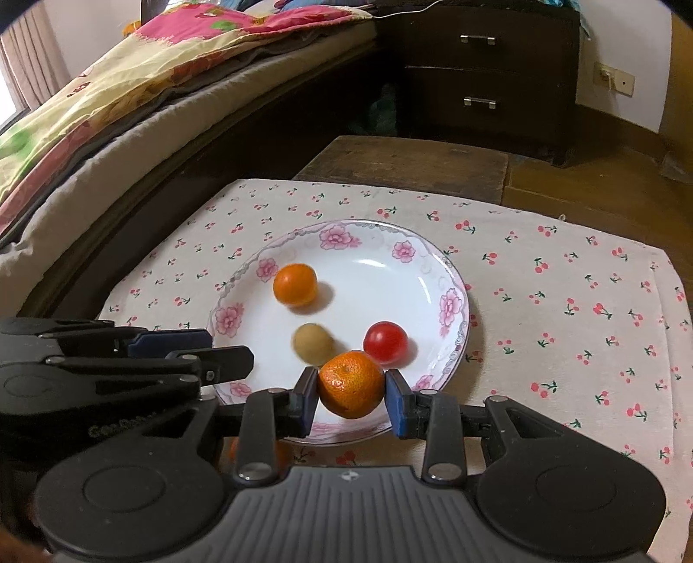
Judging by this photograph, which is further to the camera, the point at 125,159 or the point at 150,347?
the point at 125,159

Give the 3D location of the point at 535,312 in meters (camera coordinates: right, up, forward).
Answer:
(0.142, -0.008, 0.218)

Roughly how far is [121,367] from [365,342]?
0.14 meters

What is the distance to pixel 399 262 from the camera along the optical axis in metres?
0.26

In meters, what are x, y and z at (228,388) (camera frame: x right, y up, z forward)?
(-0.079, -0.057, 0.194)

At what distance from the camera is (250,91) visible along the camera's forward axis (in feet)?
1.39

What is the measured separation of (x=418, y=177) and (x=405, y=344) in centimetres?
25.4

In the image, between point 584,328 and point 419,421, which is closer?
point 419,421

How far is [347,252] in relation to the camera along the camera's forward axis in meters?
0.27

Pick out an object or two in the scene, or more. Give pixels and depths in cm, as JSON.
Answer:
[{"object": "low wooden stool", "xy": [407, 163], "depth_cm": 39.7}, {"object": "tan round fruit", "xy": [313, 343], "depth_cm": 21.2}, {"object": "white plate", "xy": [377, 230], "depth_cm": 26.3}, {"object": "bed", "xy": [130, 108], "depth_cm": 29.5}, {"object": "mandarin", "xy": [351, 384], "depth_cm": 13.4}, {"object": "small red fruit", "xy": [386, 342], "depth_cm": 19.6}]

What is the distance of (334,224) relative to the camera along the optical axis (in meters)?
0.27

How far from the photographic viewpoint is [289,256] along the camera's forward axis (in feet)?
0.90

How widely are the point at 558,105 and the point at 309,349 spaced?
3.005 ft

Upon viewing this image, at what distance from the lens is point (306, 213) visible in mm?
346

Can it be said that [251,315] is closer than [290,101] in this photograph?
Yes

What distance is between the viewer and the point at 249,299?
256 millimetres

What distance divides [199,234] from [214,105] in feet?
0.67

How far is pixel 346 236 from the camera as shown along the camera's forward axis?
27.2 cm
